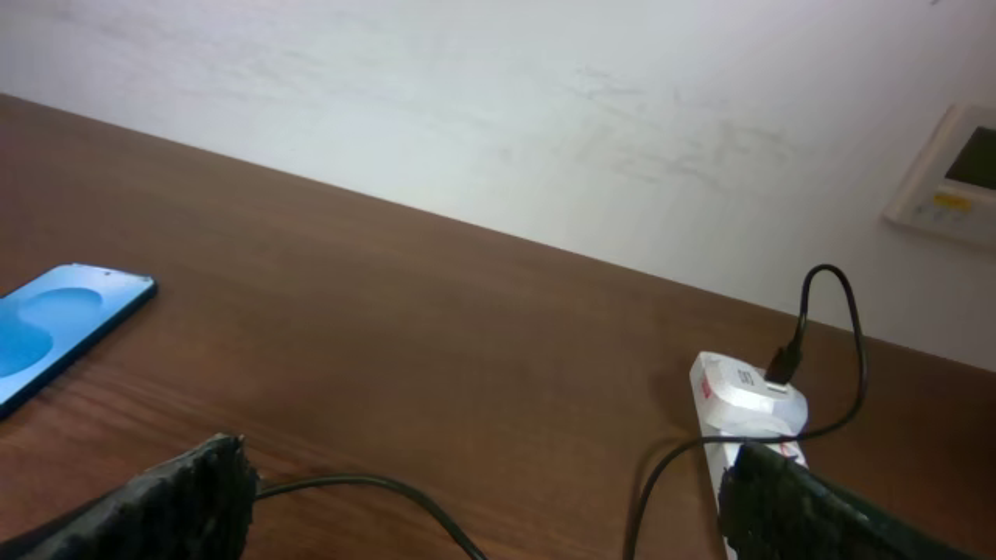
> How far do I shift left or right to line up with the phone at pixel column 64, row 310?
left: 29.2 centimeters
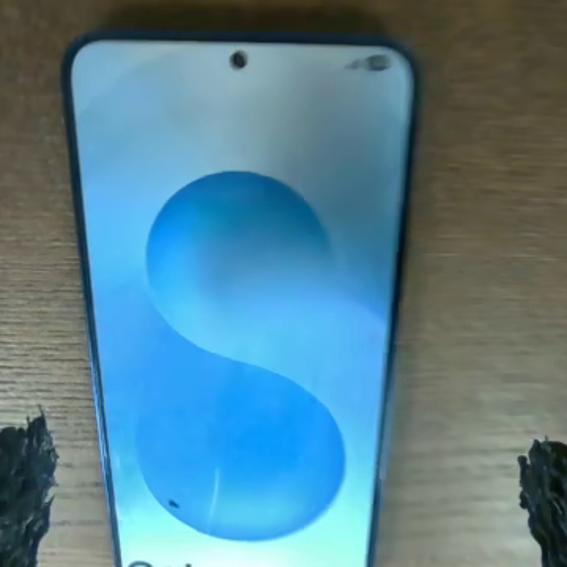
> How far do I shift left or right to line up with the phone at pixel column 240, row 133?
left: 1.2 centimeters
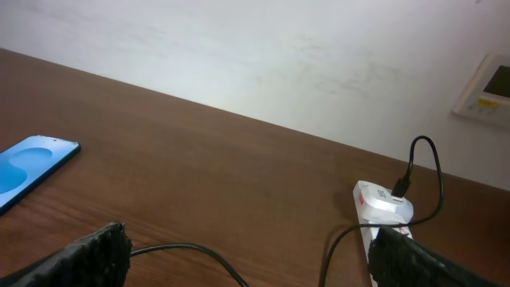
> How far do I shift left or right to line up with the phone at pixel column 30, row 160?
left: 29.3 centimeters
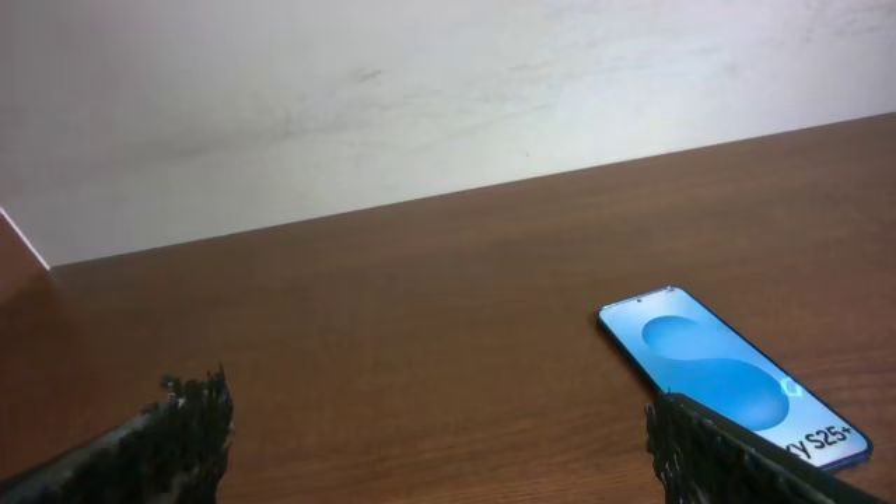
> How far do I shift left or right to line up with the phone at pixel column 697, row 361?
right: 16.5 centimeters
